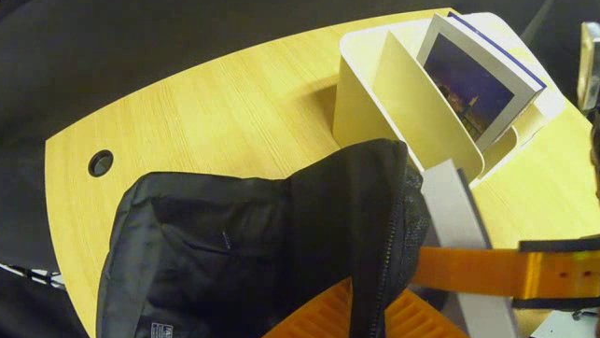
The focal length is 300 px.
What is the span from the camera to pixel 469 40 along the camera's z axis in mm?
276

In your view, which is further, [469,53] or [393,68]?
[393,68]

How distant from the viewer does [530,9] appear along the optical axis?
0.49m

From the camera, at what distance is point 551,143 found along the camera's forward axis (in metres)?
0.47

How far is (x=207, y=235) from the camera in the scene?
13.30 inches

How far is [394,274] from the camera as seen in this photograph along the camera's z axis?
0.12 meters

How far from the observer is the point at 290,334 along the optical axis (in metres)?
0.09

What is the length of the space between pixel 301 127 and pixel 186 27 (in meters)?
0.30

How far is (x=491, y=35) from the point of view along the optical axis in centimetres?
39.2

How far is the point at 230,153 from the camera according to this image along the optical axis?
0.47 m

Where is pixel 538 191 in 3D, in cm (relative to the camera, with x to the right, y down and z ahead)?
(43.7, 5.1, 42.2)

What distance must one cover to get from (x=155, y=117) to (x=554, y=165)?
31.59 inches

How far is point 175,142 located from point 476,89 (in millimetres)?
468

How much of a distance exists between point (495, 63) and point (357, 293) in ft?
1.01

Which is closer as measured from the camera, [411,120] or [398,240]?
[398,240]

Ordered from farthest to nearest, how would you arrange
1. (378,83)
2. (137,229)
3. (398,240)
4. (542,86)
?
(378,83) > (137,229) > (542,86) > (398,240)

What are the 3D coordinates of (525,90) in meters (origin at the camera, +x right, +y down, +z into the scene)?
(0.234, -0.097, 0.239)

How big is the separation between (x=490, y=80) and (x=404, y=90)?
0.12m

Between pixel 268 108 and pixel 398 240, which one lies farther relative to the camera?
pixel 268 108

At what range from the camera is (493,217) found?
0.41 m

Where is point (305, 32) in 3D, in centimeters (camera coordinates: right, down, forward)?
(0.0, -35.8, 62.8)

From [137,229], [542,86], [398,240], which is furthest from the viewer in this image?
[137,229]

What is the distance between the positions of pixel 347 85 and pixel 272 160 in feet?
0.59
